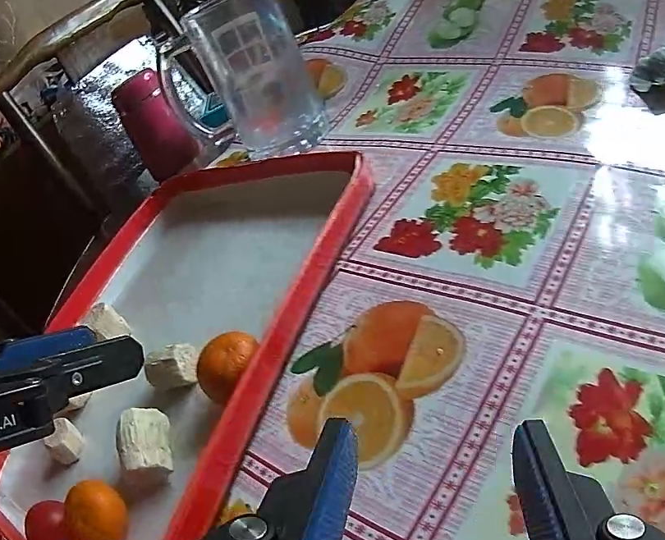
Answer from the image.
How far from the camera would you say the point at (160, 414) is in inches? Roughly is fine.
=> 10 inches.
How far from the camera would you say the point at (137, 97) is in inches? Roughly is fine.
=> 21 inches.
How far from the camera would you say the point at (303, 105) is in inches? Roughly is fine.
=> 16 inches.
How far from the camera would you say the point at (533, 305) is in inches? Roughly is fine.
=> 9 inches.
